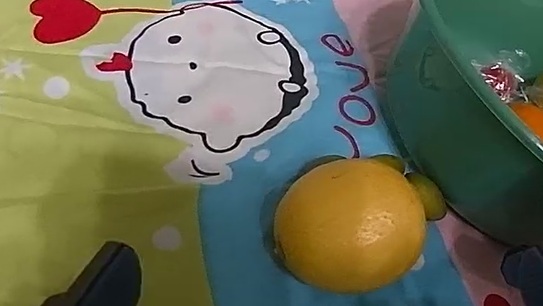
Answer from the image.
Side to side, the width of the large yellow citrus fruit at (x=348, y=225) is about 0.056 m.
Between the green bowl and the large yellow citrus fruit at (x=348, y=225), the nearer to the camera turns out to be the large yellow citrus fruit.
